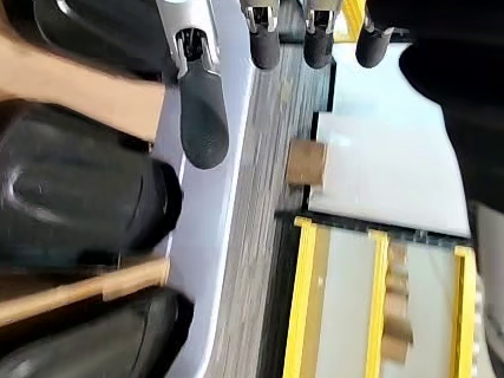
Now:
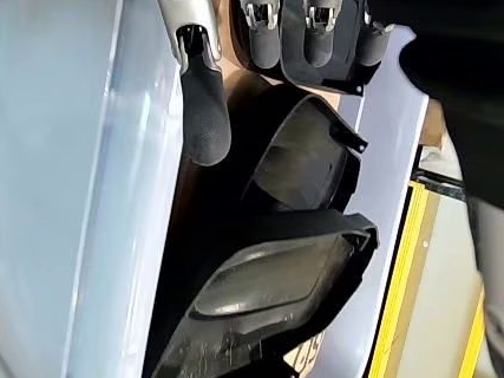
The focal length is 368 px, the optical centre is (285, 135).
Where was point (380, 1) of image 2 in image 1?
on the gripper
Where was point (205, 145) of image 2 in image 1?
moved
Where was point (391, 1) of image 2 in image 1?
on the gripper
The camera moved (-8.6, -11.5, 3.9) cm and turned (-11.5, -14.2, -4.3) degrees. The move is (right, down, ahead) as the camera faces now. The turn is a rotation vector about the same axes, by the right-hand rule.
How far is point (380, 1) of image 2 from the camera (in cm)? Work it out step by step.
In image 1: it moves with the camera, so can't triangulate
Estimated depth ~ 6.7 cm
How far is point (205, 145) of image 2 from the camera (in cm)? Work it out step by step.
In image 1: it moved, so can't triangulate
Estimated depth ~ 12.2 cm
